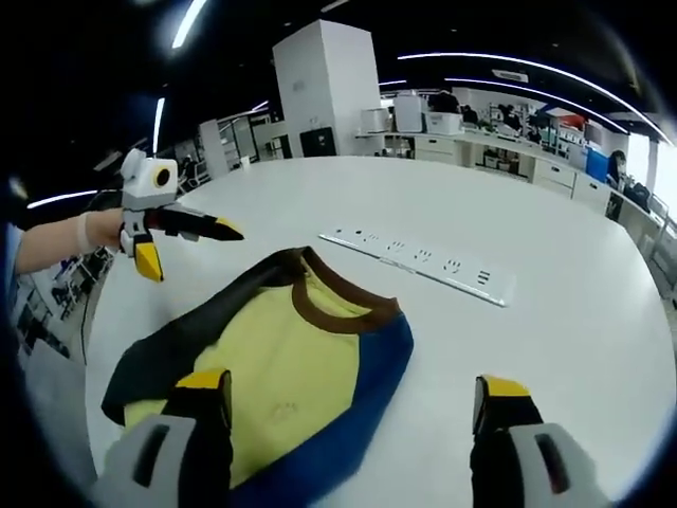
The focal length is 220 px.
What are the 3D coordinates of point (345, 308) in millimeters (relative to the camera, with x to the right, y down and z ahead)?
(-4, 36, 222)

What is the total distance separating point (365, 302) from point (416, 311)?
0.173 feet

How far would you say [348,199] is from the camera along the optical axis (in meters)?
0.482

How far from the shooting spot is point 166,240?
512 millimetres

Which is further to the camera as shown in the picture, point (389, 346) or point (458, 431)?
point (389, 346)

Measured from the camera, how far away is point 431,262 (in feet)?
0.893

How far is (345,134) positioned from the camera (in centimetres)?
224.4

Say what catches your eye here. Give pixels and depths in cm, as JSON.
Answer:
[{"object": "T-shirt", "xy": [286, 365], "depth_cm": 18.1}]

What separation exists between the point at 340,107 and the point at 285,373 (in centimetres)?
271.3

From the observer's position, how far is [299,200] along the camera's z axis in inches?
20.65

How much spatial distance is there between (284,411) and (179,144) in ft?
20.128

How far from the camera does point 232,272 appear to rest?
12.52 inches

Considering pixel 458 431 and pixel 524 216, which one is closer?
pixel 458 431

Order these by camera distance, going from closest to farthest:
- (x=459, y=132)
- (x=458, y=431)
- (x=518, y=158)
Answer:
(x=458, y=431) < (x=459, y=132) < (x=518, y=158)

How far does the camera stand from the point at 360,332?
0.199 meters

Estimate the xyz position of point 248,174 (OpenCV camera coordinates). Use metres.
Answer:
(-0.565, -0.546, 1.061)

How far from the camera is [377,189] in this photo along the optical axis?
20.20 inches

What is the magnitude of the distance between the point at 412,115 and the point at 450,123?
37.1 cm
